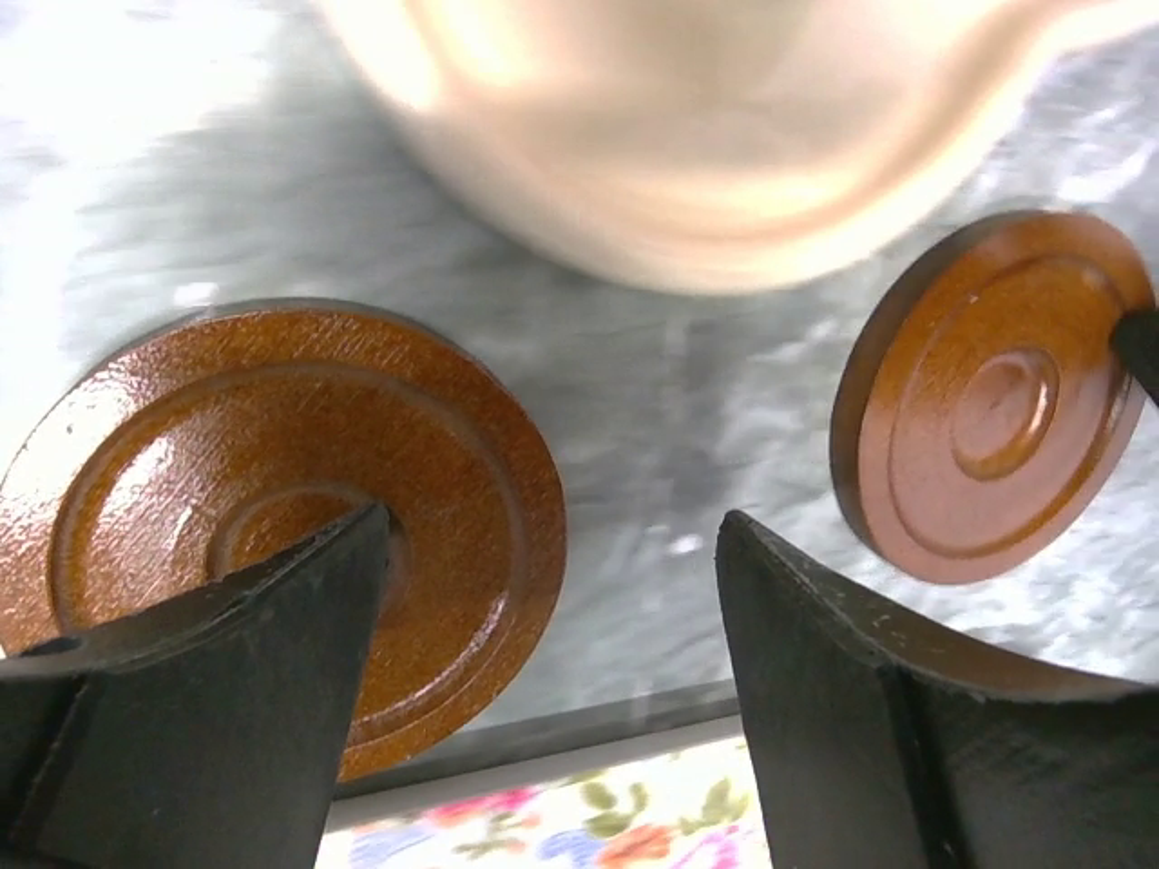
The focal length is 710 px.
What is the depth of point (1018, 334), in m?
0.192
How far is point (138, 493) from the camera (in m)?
0.132
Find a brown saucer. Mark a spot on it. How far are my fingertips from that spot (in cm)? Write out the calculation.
Where the fingertips would meet: pixel (548, 523), depth: about 14.9 cm
Brown saucer: pixel (239, 426), depth: about 13.3 cm
Forward = object depth - fingertip depth = 13.3 - 14.9 = -1.6 cm
Right of the fingertips: about -5.8 cm
Down from the fingertips: about -2.0 cm
Distance = sqrt(forward^2 + right^2 + down^2) = sqrt((-1.6)^2 + (-5.8)^2 + (-2.0)^2) = 6.3 cm
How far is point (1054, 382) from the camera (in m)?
0.204
